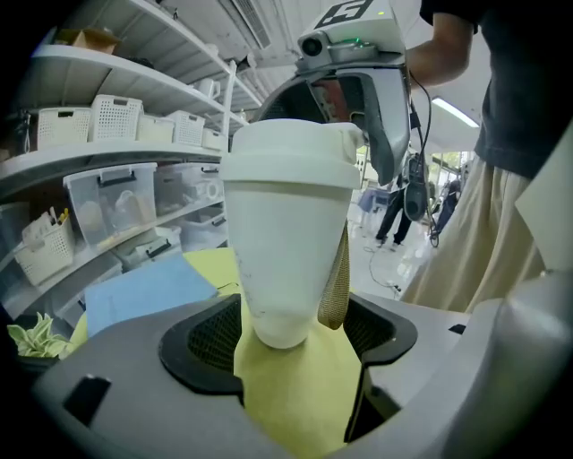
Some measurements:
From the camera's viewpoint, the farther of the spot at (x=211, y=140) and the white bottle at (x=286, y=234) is the spot at (x=211, y=140).
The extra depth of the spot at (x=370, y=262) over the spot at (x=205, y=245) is 396 millimeters.
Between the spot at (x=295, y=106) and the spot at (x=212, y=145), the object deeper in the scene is the spot at (x=212, y=145).
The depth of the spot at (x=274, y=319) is 100 millimeters.
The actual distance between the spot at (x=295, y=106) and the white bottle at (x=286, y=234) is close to 126 millimeters.
